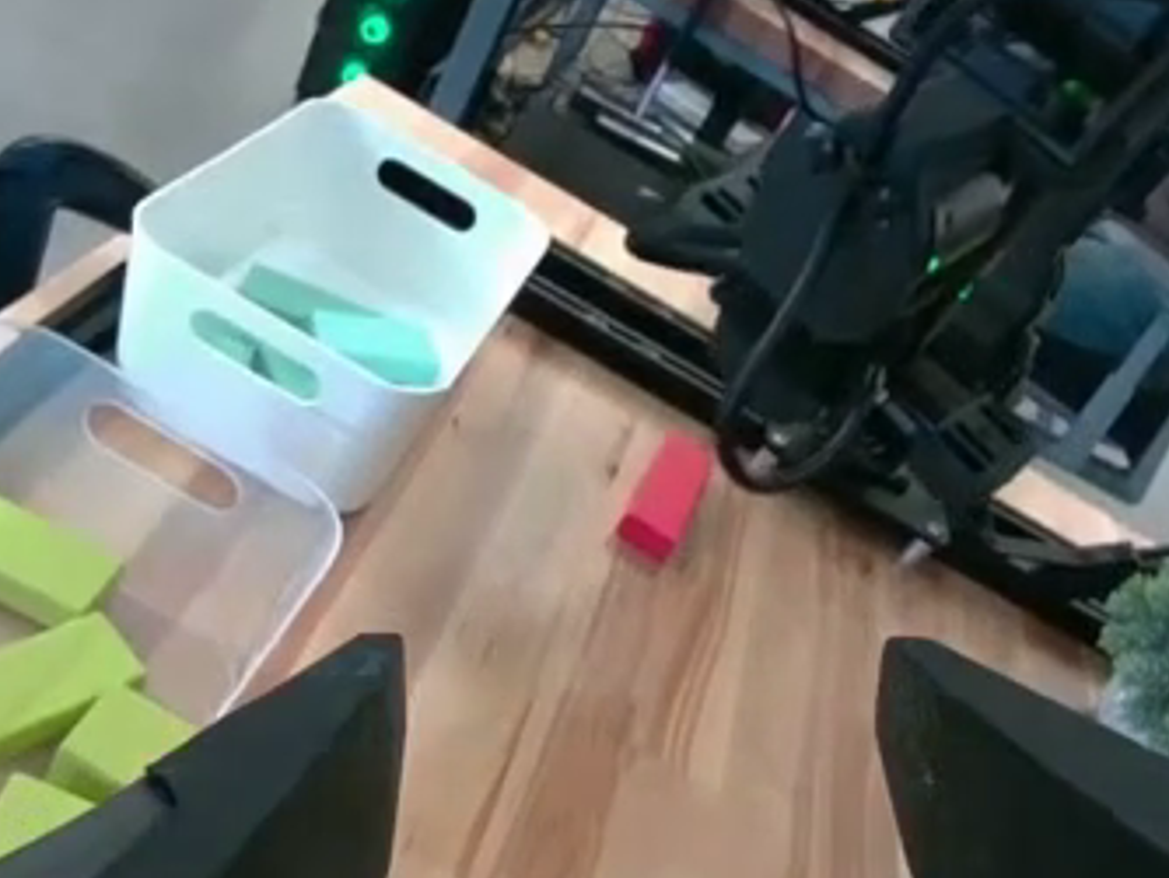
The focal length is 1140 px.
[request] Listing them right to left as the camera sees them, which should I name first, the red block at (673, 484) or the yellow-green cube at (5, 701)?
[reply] the red block
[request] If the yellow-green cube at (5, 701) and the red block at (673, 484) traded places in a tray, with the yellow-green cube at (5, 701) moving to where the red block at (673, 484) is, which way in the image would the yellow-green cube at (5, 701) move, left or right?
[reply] right
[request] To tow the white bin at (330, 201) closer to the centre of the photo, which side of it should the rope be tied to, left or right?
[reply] right
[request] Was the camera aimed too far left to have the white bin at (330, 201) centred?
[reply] no
